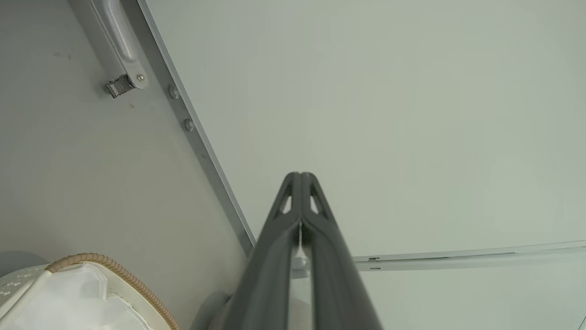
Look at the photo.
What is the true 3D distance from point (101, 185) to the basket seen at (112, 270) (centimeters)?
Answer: 22.1 centimeters
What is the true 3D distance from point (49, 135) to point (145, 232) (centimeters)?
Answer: 26.8 centimeters
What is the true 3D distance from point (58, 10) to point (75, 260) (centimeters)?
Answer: 46.4 centimeters
